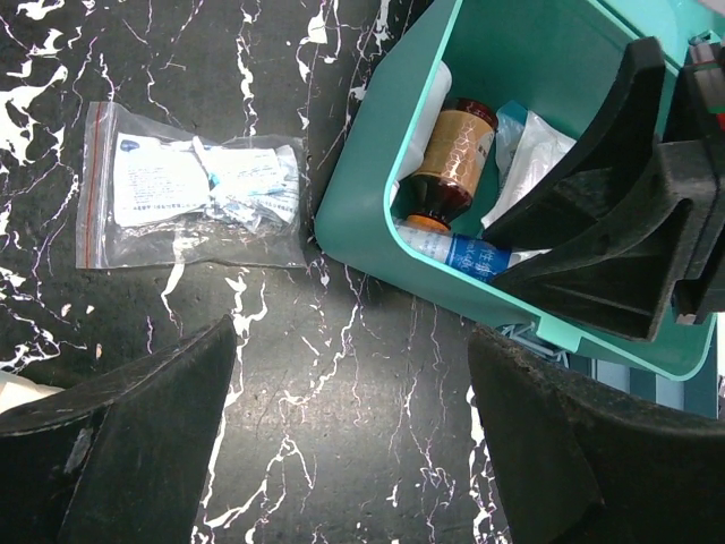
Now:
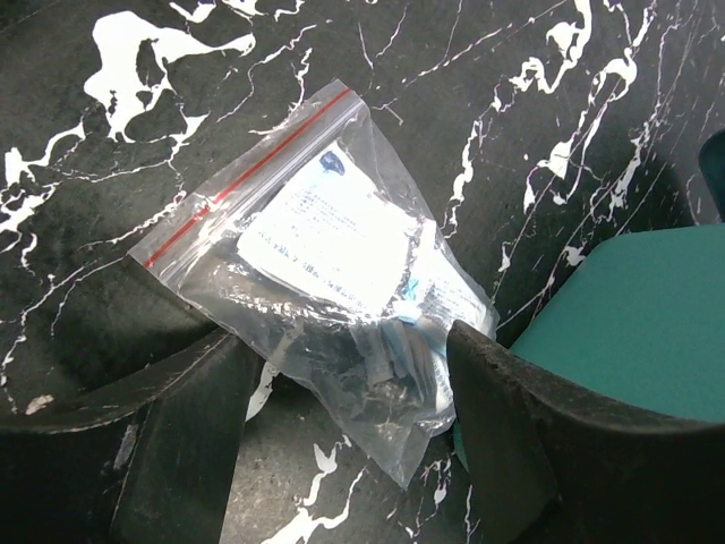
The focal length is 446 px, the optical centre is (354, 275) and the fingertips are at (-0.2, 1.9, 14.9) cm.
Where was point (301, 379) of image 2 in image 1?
[198, 258]
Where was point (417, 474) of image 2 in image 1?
[302, 272]
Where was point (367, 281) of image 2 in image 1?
[189, 190]
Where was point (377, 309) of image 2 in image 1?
[207, 199]
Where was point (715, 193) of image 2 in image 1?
out of view
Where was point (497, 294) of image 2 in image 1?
[309, 144]
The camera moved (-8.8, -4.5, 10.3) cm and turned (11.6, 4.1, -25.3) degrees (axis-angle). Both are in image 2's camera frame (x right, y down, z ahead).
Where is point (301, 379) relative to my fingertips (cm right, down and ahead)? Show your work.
In image 1: (198, 258)
Lens distortion: small
Corrected for the turn = (198, 258) rotated by (-11.6, -4.1, 25.3) degrees = (166, 272)
Shift in x = 166 - 301 = -135 px
Pixels from centre = 166 - 354 = -188 px
Depth = (focal length · move right - pixels from centre · move ahead) / shift = (446 · (-8.8) - (-188) · 10.3) / (-135) = (-3924.8 - (-1936.4)) / (-135) = -1988.4 / (-135) = 14.7 cm
Right of the camera = (x - centre x) · depth / focal length = (301 - 354) · 14.7 / 446 = -1.7 cm
Down from the camera = (y - centre y) · depth / focal length = (379 - 275) · 14.7 / 446 = 3.4 cm
Offset = (right, down, depth) - fingertips = (-1.7, 3.4, 14.7) - (-0.2, 1.9, 14.9) = (-1.5, 1.5, -0.2) cm
Between the fingers? yes
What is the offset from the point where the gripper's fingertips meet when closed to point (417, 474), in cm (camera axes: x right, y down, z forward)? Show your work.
In image 1: (302, 272)
Lens distortion: small
Corrected for the turn = (302, 272) rotated by (-11.6, -4.1, 25.3) degrees = (256, 331)
Shift in x = 256 - 417 = -161 px
Pixels from centre = 256 - 354 = -98 px
Depth = (focal length · move right - pixels from centre · move ahead) / shift = (446 · (-8.8) - (-98) · 10.3) / (-161) = (-3924.8 - (-1009.4)) / (-161) = -2915.4 / (-161) = 18.1 cm
Right of the camera = (x - centre x) · depth / focal length = (417 - 354) · 18.1 / 446 = 2.6 cm
Down from the camera = (y - centre y) · depth / focal length = (474 - 275) · 18.1 / 446 = 8.1 cm
Offset = (right, down, depth) - fingertips = (2.6, 8.1, 18.1) - (-0.2, 1.9, 14.9) = (2.8, 6.2, 3.2) cm
Between the fingers? no
